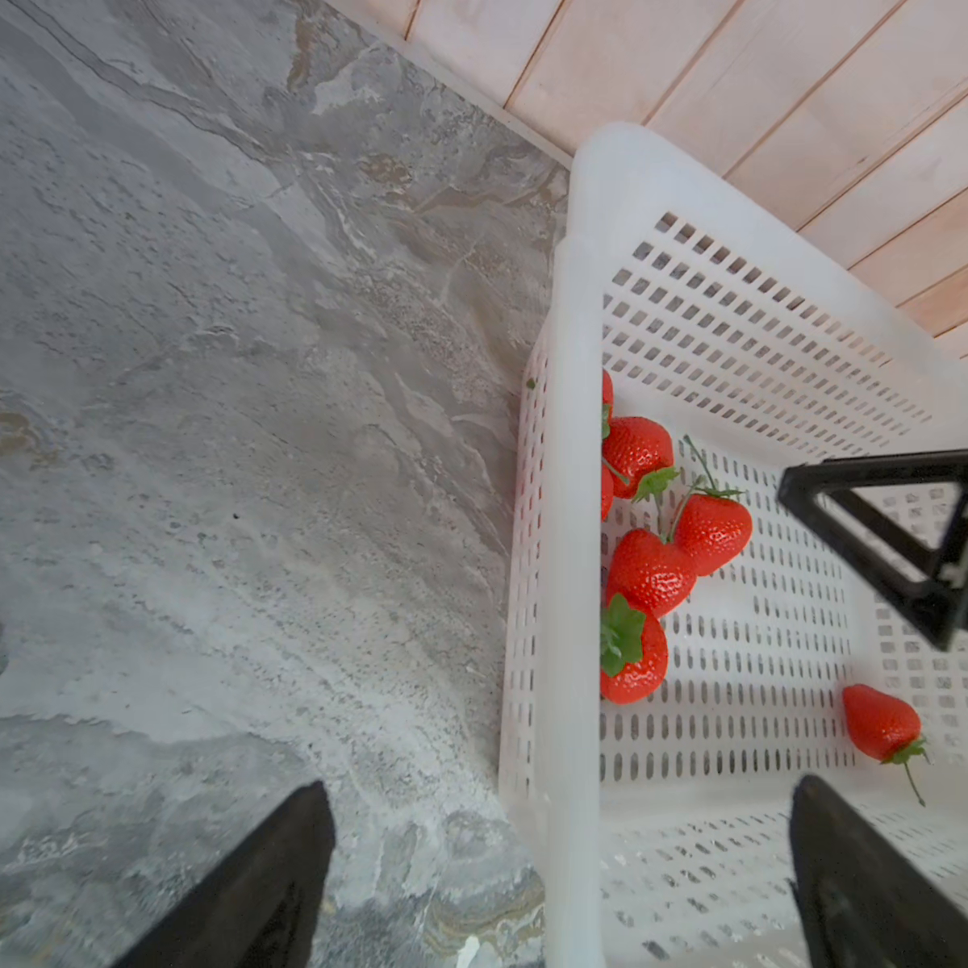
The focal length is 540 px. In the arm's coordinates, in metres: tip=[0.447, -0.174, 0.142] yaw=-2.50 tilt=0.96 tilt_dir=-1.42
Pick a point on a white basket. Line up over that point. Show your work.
White basket: pixel (747, 344)
Where the gripper would land: (365, 750)
Offset right in the picture: about 0.152 m
Offset up in the picture: about 0.176 m
Picture right, in the arm's axes = (cos(yaw), sin(yaw)) = (cos(-2.50), sin(-2.50)) = (-0.801, -0.598)
Picture up, in the arm's axes = (-sin(yaw), cos(yaw)) = (0.598, -0.801)
Move = offset right * picture right + offset up * picture up = 0.152 * (-0.801, -0.598) + 0.176 * (0.598, -0.801) = (-0.017, -0.232) m
Target = tip + move = (0.447, -0.174) + (-0.017, -0.232) = (0.430, -0.406) m
Length of the move = sqrt((-0.017)^2 + (-0.232)^2) = 0.233 m
Lined up before moving (within 0.02 m)? 0.233 >= 0.02, so no
